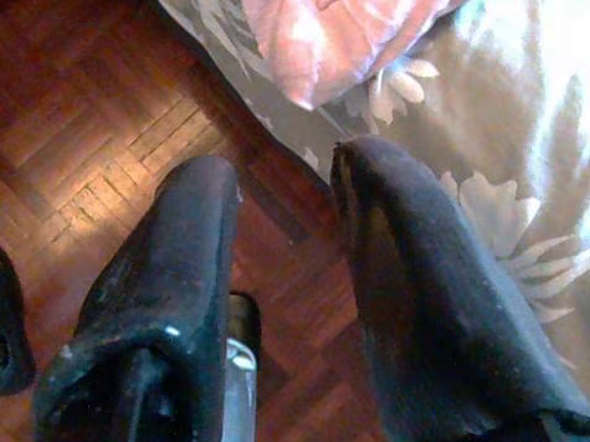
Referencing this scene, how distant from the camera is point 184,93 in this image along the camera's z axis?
665 millimetres

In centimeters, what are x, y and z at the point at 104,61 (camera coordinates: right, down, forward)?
(-25.4, -21.2, 65.0)

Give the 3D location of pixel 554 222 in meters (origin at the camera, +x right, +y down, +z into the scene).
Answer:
(0.150, 0.001, 0.292)

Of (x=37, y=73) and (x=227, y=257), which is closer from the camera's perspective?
(x=227, y=257)

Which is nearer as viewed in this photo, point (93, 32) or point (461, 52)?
point (461, 52)

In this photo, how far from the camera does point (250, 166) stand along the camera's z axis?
672 mm

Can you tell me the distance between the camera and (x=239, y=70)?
42.5 cm

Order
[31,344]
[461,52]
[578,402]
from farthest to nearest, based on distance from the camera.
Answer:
[31,344]
[461,52]
[578,402]

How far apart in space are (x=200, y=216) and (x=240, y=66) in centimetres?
37.2

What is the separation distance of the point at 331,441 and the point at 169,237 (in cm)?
67.6

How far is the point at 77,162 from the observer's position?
64.3 cm

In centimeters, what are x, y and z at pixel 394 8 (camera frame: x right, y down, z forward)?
(5.0, -10.8, 25.5)

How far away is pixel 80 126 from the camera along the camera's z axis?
2.116ft

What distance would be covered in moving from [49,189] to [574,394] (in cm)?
68.0

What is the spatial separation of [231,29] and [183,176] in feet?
1.047

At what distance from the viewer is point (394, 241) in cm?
6.9

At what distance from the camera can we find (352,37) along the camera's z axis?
0.868 ft

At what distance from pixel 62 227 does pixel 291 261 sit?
30.6 centimetres

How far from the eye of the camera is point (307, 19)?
0.266 m

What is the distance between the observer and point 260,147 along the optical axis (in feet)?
2.211

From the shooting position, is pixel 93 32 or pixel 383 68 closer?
pixel 383 68

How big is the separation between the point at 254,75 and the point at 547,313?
0.281 metres

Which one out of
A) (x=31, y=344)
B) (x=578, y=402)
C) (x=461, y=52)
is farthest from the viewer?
(x=31, y=344)
